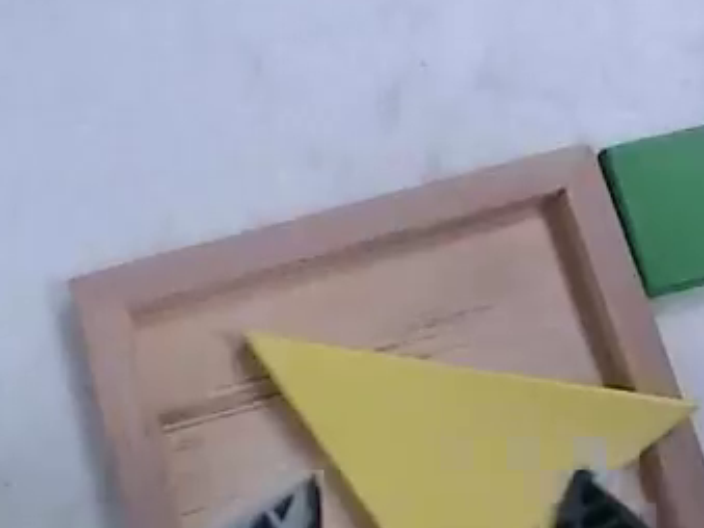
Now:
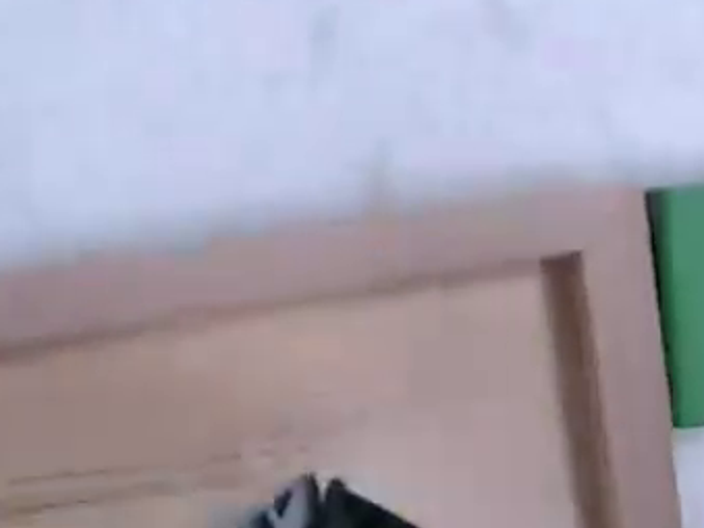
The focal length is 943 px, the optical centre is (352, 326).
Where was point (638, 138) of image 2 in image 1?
[585, 123]
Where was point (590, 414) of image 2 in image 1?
[592, 294]
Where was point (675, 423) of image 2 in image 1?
[648, 295]
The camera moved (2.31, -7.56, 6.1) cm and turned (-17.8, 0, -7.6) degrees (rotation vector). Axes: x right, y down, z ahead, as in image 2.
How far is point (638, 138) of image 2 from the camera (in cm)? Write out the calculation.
Match in image 1: (585, 123)
Lens distortion: small
With the camera's turn undone = (585, 123) rotated by (17.8, 0, 7.6) degrees = (662, -177)
Disparity in y = -177 - 138 = -315 px
Pixels from centre = -177 - 326 = -503 px
Depth = (focal length * move down - pixels from centre * move ahead) / disparity = (943 * (-7.56) - (-503) * 6.1) / (-315) = (-7129.08 - (-3068.3)) / (-315) = -4060.78 / (-315) = 12.9 cm
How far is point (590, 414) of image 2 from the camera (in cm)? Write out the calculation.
Match in image 1: (592, 294)
Lens distortion: small
With the camera's turn undone = (592, 294) rotated by (17.8, 0, 7.6) degrees = (628, 24)
Disparity in y = 24 - 414 = -390 px
Pixels from centre = 24 - 326 = -302 px
Depth = (focal length * move down - pixels from centre * move ahead) / disparity = (943 * (-7.56) - (-302) * 6.1) / (-390) = (-7129.08 - (-1842.2)) / (-390) = -5286.88 / (-390) = 13.6 cm
